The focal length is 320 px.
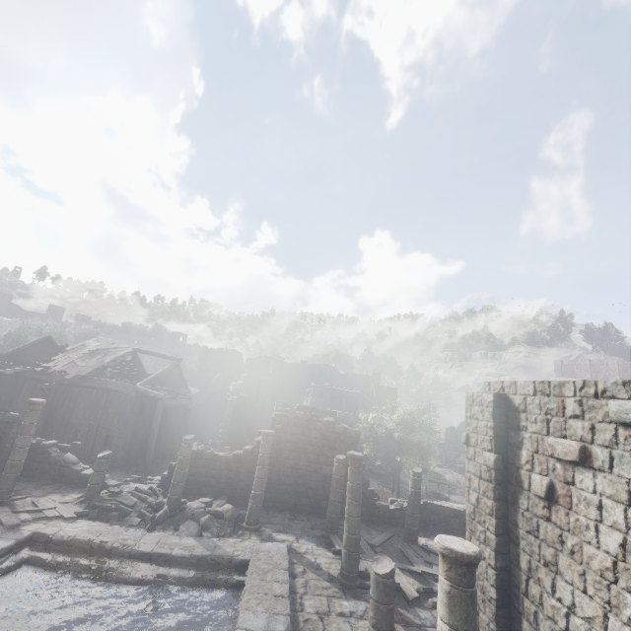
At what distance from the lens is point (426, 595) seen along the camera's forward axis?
10.5 meters

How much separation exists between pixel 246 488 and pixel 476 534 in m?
11.6

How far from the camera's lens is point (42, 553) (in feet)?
33.1

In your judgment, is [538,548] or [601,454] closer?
[601,454]

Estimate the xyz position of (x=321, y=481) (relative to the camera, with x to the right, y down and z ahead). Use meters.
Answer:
(0.34, 8.70, 16.53)

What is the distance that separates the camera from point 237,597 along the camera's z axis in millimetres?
9305

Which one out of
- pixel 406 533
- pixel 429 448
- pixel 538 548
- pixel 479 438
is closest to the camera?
pixel 538 548

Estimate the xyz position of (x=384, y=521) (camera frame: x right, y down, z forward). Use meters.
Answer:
(3.57, 10.70, 16.42)

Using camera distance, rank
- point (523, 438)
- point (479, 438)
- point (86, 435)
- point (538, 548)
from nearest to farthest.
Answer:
1. point (538, 548)
2. point (523, 438)
3. point (479, 438)
4. point (86, 435)

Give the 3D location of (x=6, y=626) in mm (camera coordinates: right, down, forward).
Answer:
(-7019, 7063, 7164)

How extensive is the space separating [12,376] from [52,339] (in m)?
6.87

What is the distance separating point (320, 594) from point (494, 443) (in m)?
7.03

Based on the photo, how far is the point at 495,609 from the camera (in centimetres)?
704

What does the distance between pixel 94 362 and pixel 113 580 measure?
2147 centimetres

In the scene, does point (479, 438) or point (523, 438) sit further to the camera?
point (479, 438)

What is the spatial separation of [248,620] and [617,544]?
7808 millimetres

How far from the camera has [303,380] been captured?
58812 mm

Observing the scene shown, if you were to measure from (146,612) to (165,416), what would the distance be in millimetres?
21346

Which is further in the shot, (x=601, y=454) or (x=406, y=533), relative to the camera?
(x=406, y=533)

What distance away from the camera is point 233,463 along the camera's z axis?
1633 centimetres

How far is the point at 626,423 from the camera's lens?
523 centimetres

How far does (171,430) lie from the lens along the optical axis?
29156mm

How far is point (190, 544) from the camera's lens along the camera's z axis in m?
10.9
